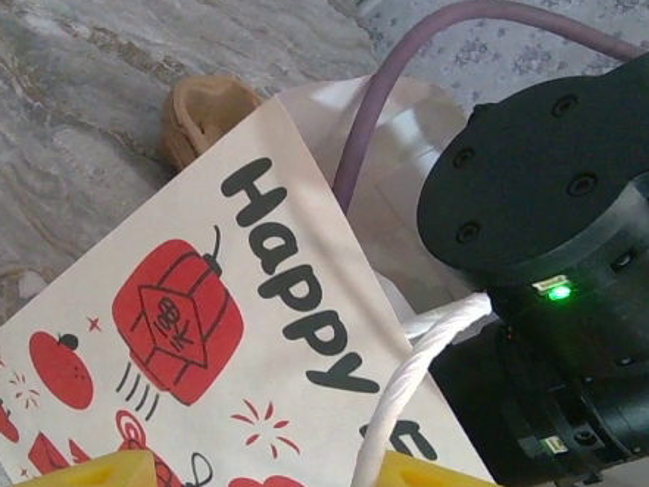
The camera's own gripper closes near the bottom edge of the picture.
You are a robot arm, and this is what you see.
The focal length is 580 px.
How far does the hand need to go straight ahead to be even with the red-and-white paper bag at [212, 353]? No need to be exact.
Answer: 9 cm.
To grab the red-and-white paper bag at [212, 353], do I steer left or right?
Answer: Left.
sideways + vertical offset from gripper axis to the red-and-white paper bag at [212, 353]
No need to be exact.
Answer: 1 cm left and 4 cm down.
